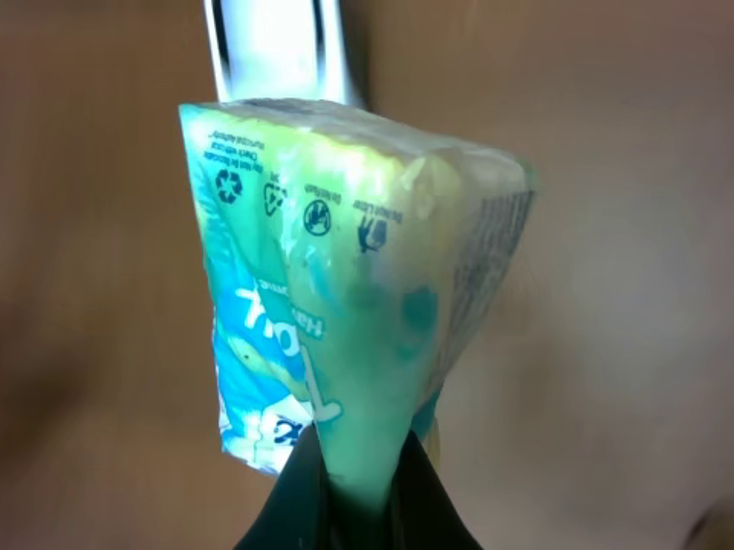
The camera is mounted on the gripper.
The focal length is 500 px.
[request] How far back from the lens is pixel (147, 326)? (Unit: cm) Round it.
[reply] It's about 39 centimetres away.
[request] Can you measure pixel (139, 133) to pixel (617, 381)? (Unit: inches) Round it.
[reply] About 16 inches apart.
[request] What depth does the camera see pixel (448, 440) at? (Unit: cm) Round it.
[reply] Maybe 30 centimetres.
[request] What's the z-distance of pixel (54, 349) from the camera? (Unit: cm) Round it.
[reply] Around 42 centimetres.
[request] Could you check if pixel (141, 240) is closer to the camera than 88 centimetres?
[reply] yes
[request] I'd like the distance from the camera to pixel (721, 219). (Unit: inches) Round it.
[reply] Somewhere near 10 inches.
